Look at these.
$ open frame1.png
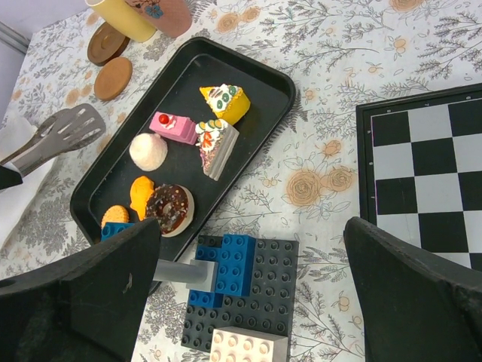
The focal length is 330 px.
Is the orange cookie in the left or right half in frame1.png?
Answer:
left
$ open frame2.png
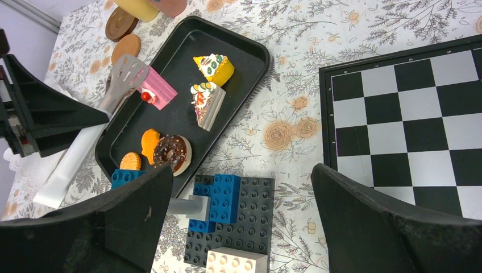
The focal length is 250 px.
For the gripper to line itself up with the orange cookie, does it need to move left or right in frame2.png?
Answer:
left
